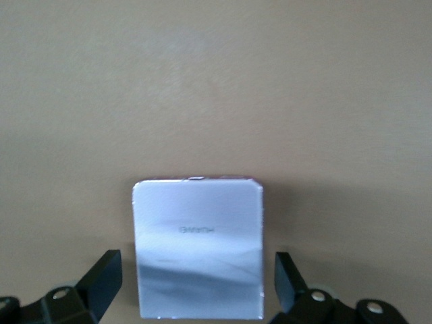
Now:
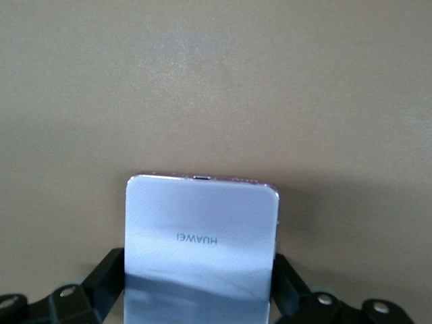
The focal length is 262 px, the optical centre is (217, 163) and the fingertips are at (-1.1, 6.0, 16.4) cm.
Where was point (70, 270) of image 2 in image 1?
[81, 263]
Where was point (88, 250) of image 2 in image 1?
[97, 246]
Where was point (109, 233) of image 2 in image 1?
[117, 232]
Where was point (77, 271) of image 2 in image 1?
[87, 264]
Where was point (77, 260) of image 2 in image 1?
[88, 255]
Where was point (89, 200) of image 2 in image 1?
[97, 202]
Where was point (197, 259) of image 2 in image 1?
[198, 247]
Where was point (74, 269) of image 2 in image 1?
[84, 263]
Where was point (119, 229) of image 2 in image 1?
[127, 228]
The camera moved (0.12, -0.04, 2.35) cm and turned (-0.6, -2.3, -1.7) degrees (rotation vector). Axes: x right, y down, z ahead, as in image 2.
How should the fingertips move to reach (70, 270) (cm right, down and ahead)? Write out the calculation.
Same point in image 1: (81, 263)
Lens distortion: small
Without the rotation = (81, 263) rotated by (0.6, 2.3, 1.7) degrees = (92, 254)
Parallax in x = 92 − 70 = 22 px
Pixels from centre = 92 − 217 = -125 px
Depth = (focal length × move right − pixels from centre × move ahead) / parallax = (262 × 0.12 − (-125) × 2.35) / 22 = (31.44 − (-293.75)) / 22 = 325.19 / 22 = 14.8 cm
Right of the camera = (x − centre x) × depth / focal length = (70 − 217) × 14.8 / 262 = -8.3 cm
Down from the camera = (y − centre y) × depth / focal length = (270 − 163) × 14.8 / 262 = 6.0 cm
From the fingertips = (right, down, depth) − fingertips = (-8.3, 6.0, 14.8) − (-1.1, 6.0, 16.4) = (-7.2, 0.0, -1.6) cm
Between the fingers? no
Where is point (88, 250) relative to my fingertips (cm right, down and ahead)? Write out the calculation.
Same point in image 1: (97, 246)
Lens distortion: small
Without the rotation = (97, 246) rotated by (0.6, 2.3, 1.7) degrees = (108, 238)
Parallax in x = 108 − 88 = 20 px
Pixels from centre = 108 − 217 = -109 px
Depth = (focal length × move right − pixels from centre × move ahead) / parallax = (262 × 0.12 − (-109) × 2.35) / 20 = (31.44 − (-256.15)) / 20 = 287.59 / 20 = 14.4 cm
Right of the camera ≈ -7.3 cm
Down from the camera ≈ 4.8 cm
From the fingertips = (right, down, depth) − fingertips = (-7.3, 4.8, 14.4) − (-1.1, 6.0, 16.4) = (-6.2, -1.2, -2.0) cm
Between the fingers? no
